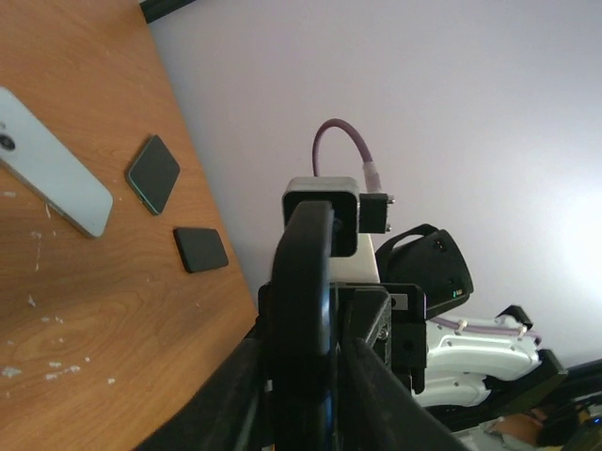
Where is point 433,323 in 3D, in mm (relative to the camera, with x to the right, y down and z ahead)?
(140, 100, 378)

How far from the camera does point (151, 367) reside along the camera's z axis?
1.255 feet

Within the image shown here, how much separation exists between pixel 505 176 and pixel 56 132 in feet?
2.375

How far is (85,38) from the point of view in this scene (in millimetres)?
493

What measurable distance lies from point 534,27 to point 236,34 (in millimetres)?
582

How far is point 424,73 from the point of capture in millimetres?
717

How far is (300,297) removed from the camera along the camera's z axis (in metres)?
0.072

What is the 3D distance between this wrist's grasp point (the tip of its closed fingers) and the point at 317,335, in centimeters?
2.7

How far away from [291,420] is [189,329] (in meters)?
0.440

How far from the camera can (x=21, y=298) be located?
27.2cm

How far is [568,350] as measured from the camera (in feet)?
2.306

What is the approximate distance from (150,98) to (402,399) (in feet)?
2.234

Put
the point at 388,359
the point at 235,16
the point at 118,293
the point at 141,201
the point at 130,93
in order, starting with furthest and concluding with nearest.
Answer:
the point at 235,16
the point at 130,93
the point at 141,201
the point at 118,293
the point at 388,359

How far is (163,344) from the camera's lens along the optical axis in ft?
1.366

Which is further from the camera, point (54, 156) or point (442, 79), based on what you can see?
point (442, 79)

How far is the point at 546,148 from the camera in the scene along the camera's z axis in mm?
687

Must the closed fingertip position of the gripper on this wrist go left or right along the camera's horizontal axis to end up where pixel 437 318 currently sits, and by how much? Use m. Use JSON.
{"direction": "right", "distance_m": 0.145}

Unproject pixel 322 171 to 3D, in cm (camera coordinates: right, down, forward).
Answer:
(5.0, -11.3, 75.5)

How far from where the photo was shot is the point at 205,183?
0.733 metres

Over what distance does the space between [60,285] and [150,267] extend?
137mm

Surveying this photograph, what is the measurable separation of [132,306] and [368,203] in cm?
30.0

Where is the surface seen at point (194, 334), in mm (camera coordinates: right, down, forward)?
(-138, 144, 487)

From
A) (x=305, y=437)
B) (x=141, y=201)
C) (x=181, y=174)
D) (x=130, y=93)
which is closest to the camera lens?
(x=305, y=437)

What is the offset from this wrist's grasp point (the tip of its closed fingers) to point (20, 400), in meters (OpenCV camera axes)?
(-0.189, 0.083, 0.151)

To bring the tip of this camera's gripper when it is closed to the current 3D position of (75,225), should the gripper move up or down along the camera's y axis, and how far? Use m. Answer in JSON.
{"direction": "up", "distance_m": 0.036}

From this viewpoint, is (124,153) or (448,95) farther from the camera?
(448,95)

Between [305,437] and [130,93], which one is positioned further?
[130,93]
